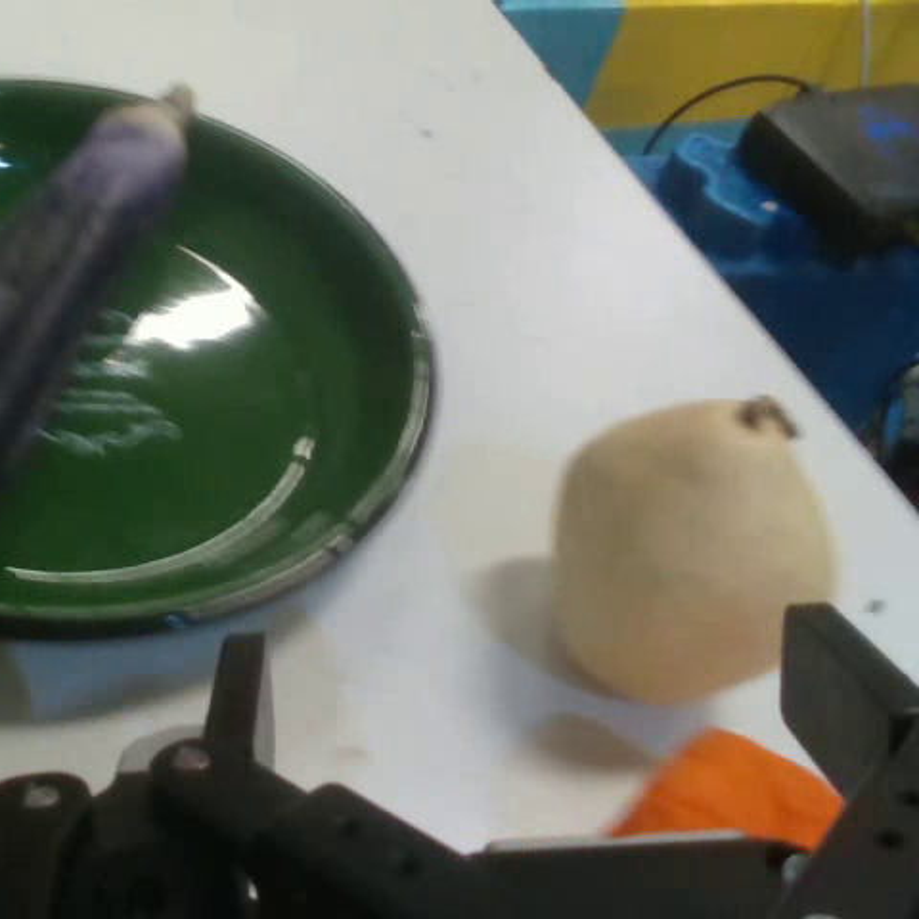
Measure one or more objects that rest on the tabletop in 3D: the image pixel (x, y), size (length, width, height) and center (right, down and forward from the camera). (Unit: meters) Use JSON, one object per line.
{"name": "beige round fruit", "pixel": [686, 535], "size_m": [0.065, 0.042, 0.091], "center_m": [0.053, 0.031, 0.318]}

